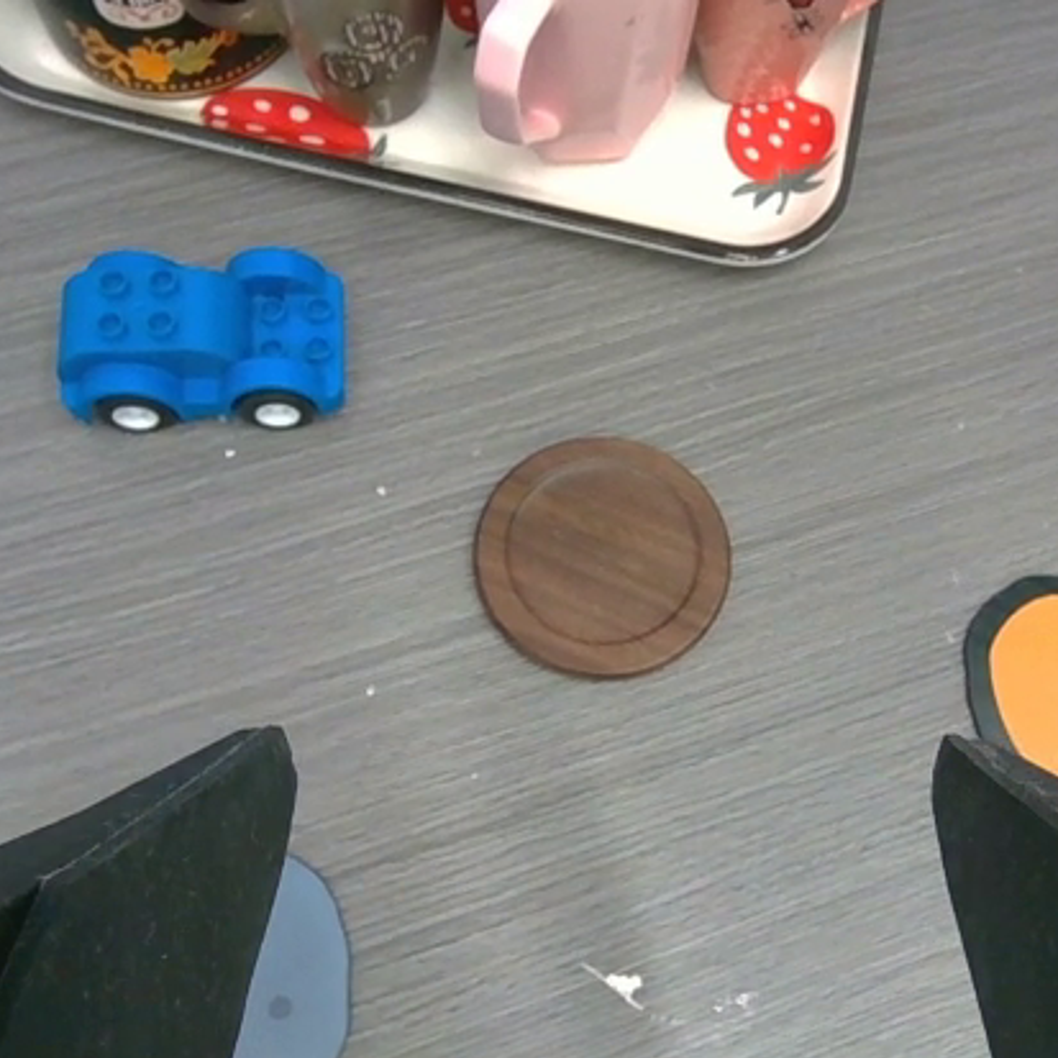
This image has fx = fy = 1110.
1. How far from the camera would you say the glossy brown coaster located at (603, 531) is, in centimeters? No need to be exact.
39 centimeters.
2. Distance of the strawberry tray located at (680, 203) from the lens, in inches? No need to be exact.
17 inches.
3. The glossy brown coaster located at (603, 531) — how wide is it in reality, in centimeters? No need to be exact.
9 centimeters.
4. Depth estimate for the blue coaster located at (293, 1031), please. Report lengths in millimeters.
337 millimeters.
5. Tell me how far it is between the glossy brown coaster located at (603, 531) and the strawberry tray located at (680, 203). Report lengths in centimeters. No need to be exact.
14 centimeters.
